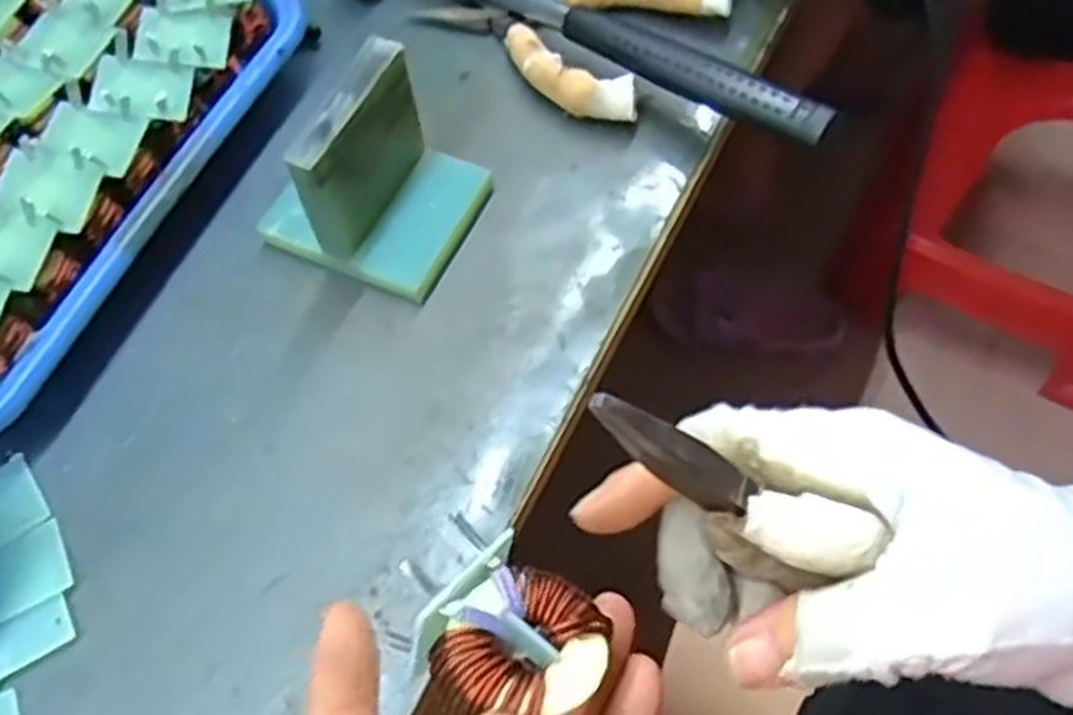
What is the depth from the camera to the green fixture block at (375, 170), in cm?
35.2
